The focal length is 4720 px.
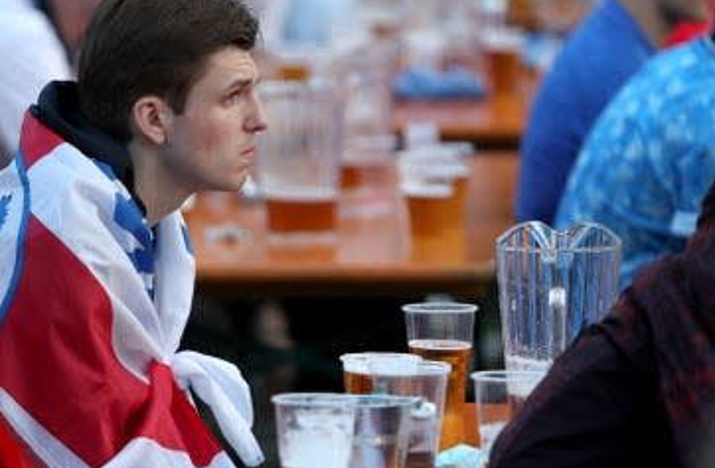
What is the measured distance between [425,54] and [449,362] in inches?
389

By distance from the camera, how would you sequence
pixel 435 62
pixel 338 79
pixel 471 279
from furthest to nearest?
pixel 435 62 → pixel 338 79 → pixel 471 279

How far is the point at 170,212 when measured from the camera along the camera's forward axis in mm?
7263

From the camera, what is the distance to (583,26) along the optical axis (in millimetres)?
11328

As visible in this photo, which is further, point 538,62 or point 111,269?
point 538,62

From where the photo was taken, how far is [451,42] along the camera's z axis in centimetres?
1722

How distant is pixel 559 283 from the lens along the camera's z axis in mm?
6751

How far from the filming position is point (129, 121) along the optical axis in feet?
23.9

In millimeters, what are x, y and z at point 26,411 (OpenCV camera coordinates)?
(-478, 257, 6804)

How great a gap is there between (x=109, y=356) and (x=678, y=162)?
7.60ft

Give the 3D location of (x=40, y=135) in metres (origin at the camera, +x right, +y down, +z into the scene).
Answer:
(-0.47, -0.15, 7.02)

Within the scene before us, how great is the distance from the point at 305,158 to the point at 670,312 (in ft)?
16.8

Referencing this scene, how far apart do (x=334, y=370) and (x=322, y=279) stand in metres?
2.50

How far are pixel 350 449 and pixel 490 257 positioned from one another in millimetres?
4618

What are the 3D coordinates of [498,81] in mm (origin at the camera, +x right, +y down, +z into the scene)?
(478, -515, 15992)

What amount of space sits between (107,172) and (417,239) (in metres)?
3.42

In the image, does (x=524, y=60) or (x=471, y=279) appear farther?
(x=524, y=60)

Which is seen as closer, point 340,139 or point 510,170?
point 340,139

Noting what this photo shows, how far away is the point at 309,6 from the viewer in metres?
19.2

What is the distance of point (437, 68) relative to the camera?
16.3 meters

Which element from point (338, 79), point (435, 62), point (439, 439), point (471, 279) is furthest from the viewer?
point (435, 62)

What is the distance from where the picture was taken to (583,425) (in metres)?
5.60

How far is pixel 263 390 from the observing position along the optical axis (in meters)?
13.7
